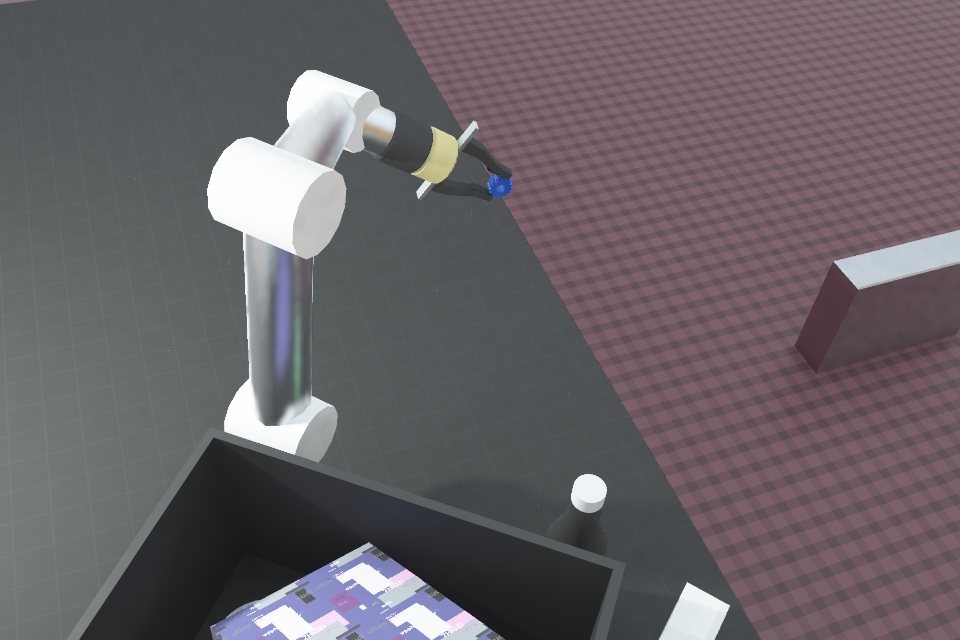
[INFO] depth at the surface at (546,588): 33.8 inches.
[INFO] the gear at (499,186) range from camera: 50.4 inches.
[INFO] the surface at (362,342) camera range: 49.0 inches.
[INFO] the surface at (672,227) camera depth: 109.6 inches.
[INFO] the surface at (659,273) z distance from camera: 104.2 inches.
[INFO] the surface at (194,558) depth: 35.4 inches.
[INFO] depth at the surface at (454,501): 42.8 inches.
